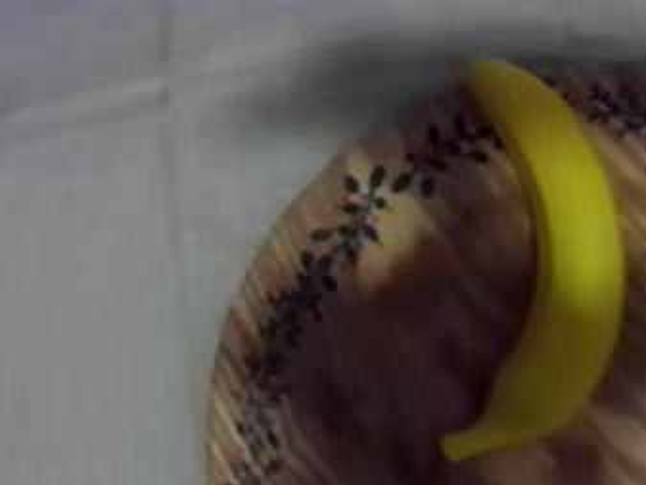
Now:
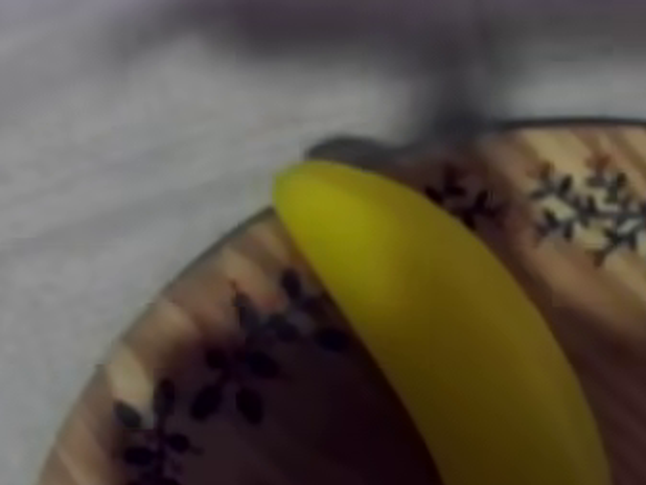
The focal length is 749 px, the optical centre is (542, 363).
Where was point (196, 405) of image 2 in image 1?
[395, 183]
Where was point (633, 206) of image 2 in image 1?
[640, 110]
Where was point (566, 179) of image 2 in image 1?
[607, 92]
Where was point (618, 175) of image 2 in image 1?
[633, 94]
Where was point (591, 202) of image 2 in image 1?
[618, 105]
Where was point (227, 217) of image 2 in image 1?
[422, 91]
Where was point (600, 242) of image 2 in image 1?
[622, 126]
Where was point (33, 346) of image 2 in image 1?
[285, 145]
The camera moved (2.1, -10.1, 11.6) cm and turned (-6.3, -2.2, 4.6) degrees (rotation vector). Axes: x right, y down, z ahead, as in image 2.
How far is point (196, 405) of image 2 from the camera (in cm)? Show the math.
Match in image 1: (395, 183)
Lens distortion: too large to triangulate
Estimated depth ≈ 14.4 cm
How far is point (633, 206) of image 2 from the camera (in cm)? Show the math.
Match in image 1: (640, 110)
Lens distortion: too large to triangulate
Estimated depth ≈ 15.0 cm
